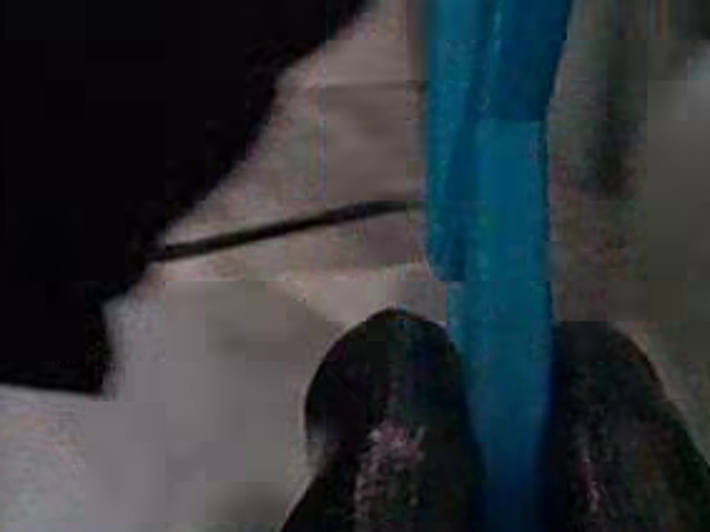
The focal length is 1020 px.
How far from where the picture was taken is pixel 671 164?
533 mm

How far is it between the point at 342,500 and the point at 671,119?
0.516m

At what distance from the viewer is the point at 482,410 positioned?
7.8cm

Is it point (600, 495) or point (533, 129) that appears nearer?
point (600, 495)

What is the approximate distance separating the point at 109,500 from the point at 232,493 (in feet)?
0.383

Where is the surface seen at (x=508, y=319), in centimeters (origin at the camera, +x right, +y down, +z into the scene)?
(1.2, 0.4, 8.1)

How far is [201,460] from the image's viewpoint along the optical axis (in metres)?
0.835

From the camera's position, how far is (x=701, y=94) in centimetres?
52.1

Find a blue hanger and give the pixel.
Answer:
(508,23)

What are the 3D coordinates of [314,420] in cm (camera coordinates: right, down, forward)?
(-0.3, 1.2, 8.1)

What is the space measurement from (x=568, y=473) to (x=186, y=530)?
2.536ft

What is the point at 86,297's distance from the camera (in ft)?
1.320

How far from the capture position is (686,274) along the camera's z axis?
517mm

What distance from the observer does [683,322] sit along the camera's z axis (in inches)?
20.70

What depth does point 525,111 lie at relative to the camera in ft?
0.298
